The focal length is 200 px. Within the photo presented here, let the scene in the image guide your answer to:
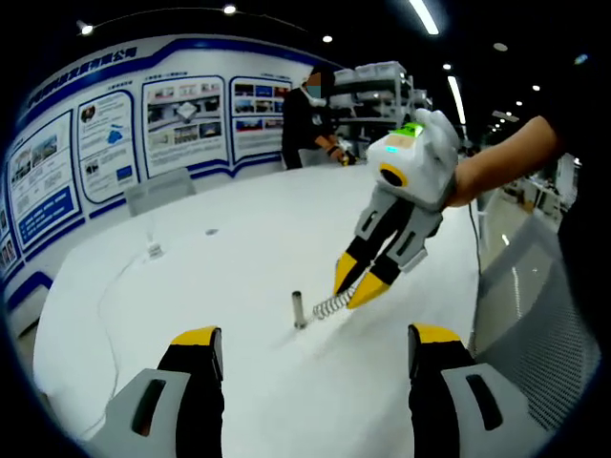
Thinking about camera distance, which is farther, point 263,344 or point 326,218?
point 326,218

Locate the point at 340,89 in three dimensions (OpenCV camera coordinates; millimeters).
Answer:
(420, -2126, 2398)

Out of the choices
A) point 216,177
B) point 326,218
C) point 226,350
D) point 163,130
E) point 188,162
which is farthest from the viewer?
point 216,177

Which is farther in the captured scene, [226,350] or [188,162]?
[188,162]

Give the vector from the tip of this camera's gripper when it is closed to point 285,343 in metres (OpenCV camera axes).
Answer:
(-0.035, 0.075, 0.104)

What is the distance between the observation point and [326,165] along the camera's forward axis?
1.523 metres

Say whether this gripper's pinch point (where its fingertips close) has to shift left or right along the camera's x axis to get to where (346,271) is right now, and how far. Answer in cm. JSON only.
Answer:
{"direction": "right", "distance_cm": 3.3}

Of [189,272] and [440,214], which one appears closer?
[440,214]

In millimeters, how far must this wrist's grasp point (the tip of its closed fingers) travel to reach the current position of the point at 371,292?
87

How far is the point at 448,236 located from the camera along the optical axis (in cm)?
43.9

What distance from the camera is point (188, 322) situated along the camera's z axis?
0.237 meters

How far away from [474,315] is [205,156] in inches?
93.46

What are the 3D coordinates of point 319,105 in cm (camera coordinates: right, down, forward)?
(5.8, -98.1, 132.0)

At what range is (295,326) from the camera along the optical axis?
244 mm

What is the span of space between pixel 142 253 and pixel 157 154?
5.618 ft

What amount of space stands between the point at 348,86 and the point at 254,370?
3067 mm

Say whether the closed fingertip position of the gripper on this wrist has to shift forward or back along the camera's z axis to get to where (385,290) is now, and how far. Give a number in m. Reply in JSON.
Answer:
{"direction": "forward", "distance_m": 0.070}

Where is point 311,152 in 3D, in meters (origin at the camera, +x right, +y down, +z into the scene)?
(0.000, -0.645, 1.505)

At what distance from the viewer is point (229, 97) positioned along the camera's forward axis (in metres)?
1.781

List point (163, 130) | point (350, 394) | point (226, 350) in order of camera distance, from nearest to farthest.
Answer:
point (350, 394)
point (226, 350)
point (163, 130)

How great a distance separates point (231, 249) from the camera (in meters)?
0.426

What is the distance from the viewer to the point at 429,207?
165 mm

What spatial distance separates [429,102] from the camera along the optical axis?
2508 mm

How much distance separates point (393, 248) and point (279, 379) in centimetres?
18.3

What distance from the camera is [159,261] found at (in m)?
0.378

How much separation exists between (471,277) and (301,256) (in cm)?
34.2

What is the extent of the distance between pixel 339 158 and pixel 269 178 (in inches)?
27.64
